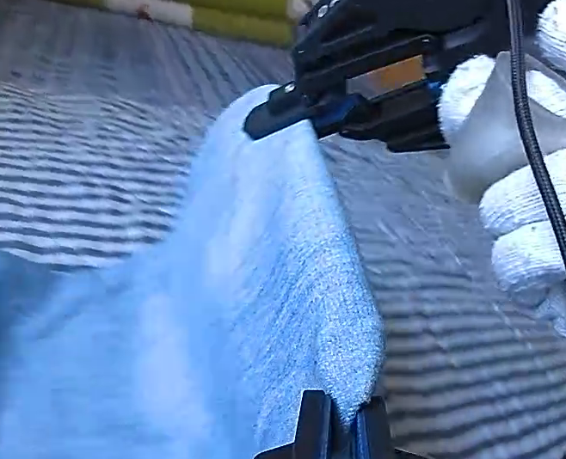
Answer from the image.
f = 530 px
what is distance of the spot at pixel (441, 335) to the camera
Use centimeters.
52 cm
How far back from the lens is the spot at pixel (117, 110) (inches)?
27 in
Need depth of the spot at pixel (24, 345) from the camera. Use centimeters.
30 cm
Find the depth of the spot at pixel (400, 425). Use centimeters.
40 cm
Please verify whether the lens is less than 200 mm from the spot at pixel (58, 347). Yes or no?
No
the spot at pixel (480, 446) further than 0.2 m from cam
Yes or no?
Yes
